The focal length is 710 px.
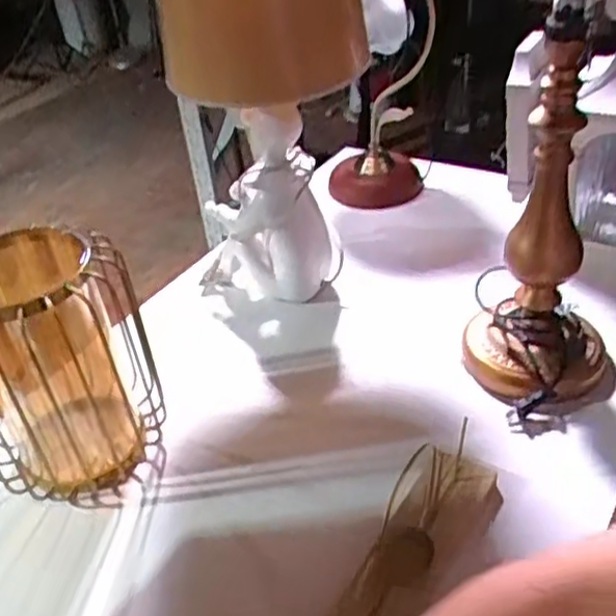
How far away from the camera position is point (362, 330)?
1299 mm

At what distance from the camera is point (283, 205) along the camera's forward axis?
114.0 centimetres

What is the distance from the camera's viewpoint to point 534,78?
4.089ft

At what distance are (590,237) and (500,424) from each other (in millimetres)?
609

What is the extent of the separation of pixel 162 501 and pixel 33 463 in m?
0.152

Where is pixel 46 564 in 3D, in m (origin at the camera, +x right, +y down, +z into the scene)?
(-0.286, 0.280, 0.777)

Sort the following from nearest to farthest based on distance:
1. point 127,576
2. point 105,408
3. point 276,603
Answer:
1. point 276,603
2. point 127,576
3. point 105,408

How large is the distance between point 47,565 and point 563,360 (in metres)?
0.680

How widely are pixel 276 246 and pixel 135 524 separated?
531 millimetres

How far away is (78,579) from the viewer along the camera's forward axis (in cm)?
77.2

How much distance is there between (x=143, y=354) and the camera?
84.5 cm

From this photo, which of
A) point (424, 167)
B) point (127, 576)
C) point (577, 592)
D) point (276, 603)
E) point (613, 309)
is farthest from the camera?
point (424, 167)

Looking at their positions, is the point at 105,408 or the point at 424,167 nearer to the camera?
the point at 105,408

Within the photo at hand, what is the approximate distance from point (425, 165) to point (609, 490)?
147.4 centimetres

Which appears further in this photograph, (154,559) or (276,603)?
(154,559)

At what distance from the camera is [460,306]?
121.6cm

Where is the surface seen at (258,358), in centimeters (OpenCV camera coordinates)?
(-7.2, 7.4, 103.9)

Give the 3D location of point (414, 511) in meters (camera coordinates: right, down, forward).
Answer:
(0.105, 0.200, 0.697)

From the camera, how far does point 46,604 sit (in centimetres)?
75.2

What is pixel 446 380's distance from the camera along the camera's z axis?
4.217 feet

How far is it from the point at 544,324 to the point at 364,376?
0.475m

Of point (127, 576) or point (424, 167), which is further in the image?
point (424, 167)

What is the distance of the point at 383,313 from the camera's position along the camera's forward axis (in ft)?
4.244
